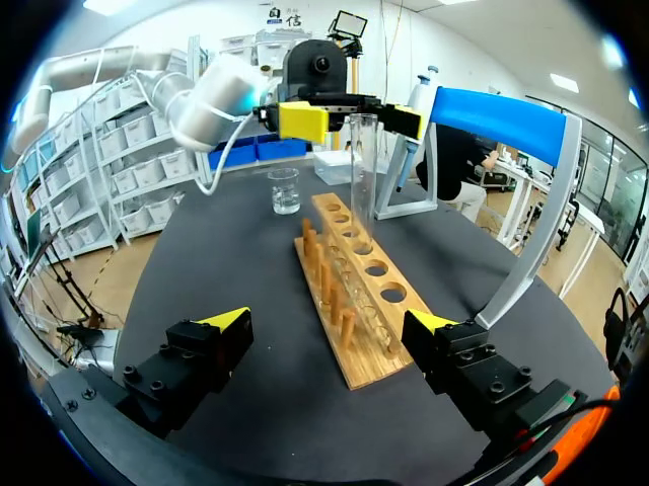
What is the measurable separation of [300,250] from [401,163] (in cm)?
23.6

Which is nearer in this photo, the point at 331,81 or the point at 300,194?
the point at 331,81

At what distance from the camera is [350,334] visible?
17.4 centimetres

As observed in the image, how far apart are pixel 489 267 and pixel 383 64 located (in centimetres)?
266.4

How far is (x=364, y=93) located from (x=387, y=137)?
2.044 ft

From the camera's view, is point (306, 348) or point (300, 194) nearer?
point (306, 348)

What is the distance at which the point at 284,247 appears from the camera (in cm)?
34.8

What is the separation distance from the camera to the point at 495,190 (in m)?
2.703

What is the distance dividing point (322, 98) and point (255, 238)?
26.6cm

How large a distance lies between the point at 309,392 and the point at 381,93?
2.757 metres

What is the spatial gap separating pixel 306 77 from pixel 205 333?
23.2 cm

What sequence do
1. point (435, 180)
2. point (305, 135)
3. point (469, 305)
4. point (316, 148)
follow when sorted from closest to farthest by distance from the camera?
point (305, 135)
point (469, 305)
point (435, 180)
point (316, 148)

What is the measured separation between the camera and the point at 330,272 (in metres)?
0.210

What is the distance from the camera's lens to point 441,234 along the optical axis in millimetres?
372

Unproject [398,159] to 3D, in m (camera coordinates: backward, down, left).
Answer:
(-0.356, -0.139, -0.125)

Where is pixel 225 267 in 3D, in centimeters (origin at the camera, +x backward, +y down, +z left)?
(-30.6, 4.9, 16.2)

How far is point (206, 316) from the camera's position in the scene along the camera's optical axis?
0.752ft

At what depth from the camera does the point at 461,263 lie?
0.987 feet

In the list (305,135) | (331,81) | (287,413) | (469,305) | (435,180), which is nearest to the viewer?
(305,135)

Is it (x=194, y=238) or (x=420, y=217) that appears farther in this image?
(x=420, y=217)

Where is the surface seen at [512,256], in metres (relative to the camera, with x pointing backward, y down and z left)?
(-0.306, 0.040, -0.364)

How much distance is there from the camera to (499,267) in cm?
28.5

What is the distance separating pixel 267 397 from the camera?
0.508 ft
